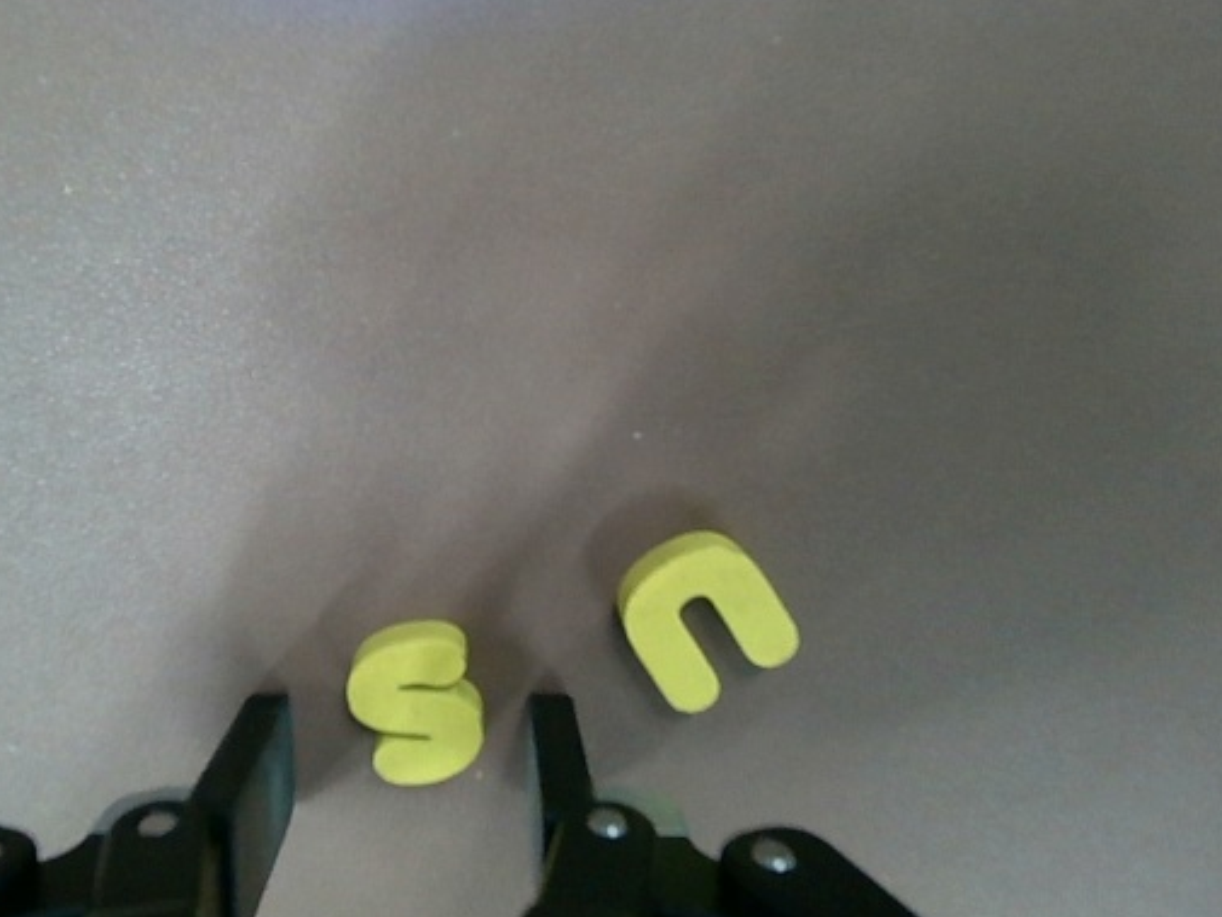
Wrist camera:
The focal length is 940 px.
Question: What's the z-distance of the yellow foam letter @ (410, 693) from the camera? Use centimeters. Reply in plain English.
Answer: The depth of the yellow foam letter @ (410, 693) is 14.7 centimeters.

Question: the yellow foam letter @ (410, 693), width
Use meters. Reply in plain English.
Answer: Measured across, the yellow foam letter @ (410, 693) comes to 0.019 meters.

